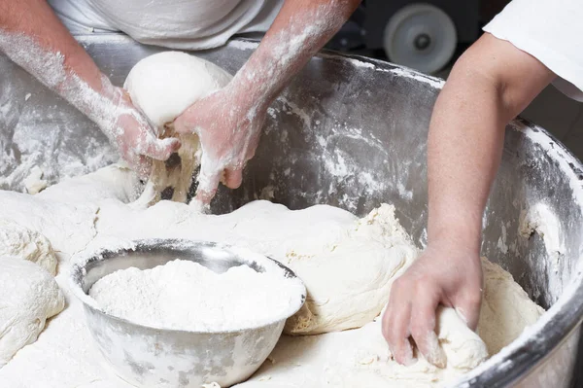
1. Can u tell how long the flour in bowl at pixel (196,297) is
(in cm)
26 centimeters
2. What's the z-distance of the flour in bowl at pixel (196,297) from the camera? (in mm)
1415 millimeters
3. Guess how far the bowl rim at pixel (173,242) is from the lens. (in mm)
1524 millimeters
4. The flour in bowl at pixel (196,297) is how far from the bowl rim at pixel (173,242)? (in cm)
13 centimeters
